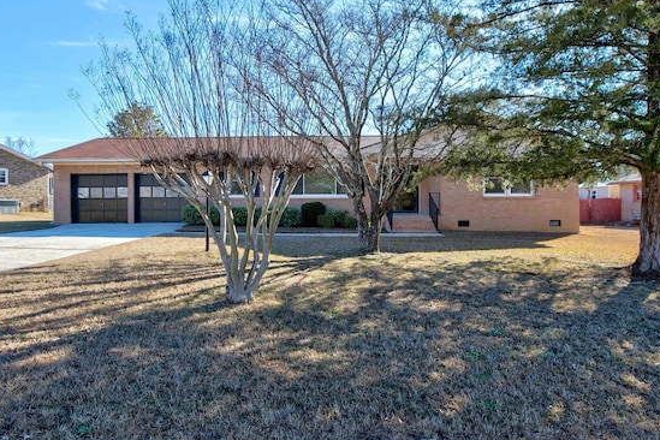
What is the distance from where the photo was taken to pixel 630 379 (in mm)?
3324

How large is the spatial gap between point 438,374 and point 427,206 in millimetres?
15572

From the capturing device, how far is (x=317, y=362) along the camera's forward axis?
137 inches

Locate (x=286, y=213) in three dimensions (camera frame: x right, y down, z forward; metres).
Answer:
(-1.76, -0.28, 16.37)

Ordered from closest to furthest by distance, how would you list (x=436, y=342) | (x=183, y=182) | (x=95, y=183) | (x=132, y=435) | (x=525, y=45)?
(x=132, y=435), (x=436, y=342), (x=183, y=182), (x=525, y=45), (x=95, y=183)

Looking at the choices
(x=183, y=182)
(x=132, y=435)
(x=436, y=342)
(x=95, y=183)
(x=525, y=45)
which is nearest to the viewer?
(x=132, y=435)

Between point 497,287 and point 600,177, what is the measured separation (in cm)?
356

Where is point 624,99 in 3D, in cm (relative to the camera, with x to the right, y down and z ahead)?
(418, -173, 596)

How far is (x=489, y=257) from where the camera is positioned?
9577 millimetres

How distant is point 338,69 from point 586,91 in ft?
14.6

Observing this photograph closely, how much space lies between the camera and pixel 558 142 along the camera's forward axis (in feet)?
22.8

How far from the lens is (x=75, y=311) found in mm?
4732

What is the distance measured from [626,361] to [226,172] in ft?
14.0

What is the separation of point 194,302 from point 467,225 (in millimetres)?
13072

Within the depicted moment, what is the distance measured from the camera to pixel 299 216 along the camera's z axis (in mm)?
16853

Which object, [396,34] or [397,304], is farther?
[396,34]

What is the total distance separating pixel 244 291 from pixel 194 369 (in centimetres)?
205

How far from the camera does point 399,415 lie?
106 inches

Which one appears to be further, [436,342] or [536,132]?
[536,132]

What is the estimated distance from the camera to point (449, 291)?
6.13 metres

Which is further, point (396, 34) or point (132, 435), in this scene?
point (396, 34)

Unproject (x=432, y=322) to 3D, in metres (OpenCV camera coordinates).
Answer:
(1.13, 1.14, 4.64)

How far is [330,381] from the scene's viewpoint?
3.13 metres
